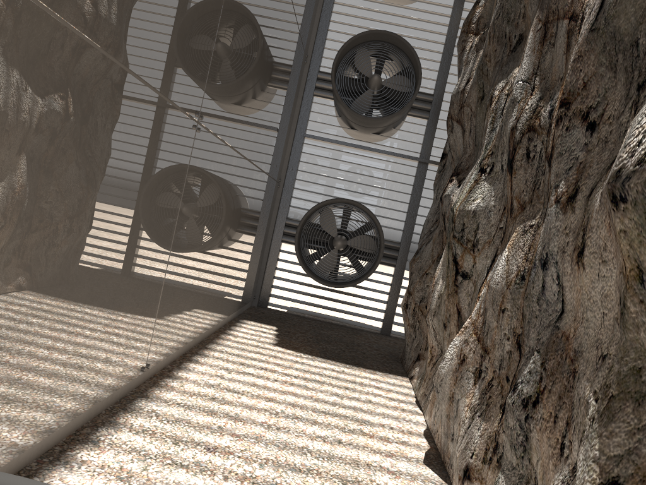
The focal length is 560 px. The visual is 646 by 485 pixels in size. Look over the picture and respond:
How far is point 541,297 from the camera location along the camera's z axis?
361 cm

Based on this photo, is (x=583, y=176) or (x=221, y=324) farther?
(x=221, y=324)

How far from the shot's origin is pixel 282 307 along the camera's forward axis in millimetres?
11378

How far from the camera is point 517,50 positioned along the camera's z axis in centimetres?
611

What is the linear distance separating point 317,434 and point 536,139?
10.3 ft

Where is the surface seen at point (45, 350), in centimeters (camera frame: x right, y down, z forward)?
(-164, 64, 330)

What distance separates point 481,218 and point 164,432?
340cm

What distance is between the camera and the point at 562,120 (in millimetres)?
3641

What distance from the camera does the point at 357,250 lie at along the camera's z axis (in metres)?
11.4

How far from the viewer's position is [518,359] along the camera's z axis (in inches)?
154

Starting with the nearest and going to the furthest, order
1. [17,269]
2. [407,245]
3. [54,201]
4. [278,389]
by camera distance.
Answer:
[17,269] → [54,201] → [278,389] → [407,245]

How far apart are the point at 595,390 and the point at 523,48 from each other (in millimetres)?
4415

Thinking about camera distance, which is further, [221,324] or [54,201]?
[221,324]

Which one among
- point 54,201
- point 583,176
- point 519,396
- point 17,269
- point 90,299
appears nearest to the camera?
point 17,269

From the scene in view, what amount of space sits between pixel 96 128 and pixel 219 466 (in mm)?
2441

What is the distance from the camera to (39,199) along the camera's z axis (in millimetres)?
2890

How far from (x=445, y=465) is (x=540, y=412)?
6.12ft

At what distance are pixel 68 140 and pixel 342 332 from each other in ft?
26.3

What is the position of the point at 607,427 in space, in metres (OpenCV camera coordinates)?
(1.19, 0.77, 2.33)

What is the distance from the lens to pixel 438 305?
21.3 feet

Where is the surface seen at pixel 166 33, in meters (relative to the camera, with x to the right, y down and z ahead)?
(-1.13, -1.51, 4.04)

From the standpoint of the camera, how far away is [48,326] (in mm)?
3270
